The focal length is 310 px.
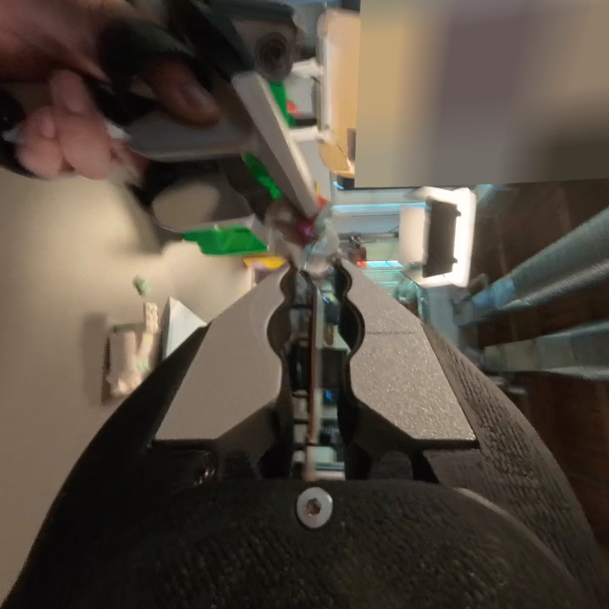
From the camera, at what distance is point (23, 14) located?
0.388ft

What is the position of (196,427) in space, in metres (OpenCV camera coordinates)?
(-0.023, 0.026, 0.069)

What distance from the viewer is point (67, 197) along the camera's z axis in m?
0.22

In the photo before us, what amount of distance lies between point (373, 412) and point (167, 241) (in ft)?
1.10

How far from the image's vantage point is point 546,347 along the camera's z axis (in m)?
2.86

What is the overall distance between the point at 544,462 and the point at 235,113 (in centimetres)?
15.0

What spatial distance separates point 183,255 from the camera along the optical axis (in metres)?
0.38

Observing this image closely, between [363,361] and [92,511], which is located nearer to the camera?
[92,511]

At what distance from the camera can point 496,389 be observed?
74mm

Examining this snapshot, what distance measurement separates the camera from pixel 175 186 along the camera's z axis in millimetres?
163

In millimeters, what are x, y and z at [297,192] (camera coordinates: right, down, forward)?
(-2, -45, 123)

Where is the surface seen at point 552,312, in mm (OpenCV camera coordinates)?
(2894, 88, 3502)

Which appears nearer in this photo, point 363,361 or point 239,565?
point 239,565

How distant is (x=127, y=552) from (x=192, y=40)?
0.17 meters

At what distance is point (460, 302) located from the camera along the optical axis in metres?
4.86

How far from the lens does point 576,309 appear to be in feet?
10.32

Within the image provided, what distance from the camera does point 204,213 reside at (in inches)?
6.41

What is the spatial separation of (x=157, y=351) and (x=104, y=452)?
0.944ft

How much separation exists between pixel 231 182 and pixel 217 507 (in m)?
0.16

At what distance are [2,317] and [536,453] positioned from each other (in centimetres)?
24.8
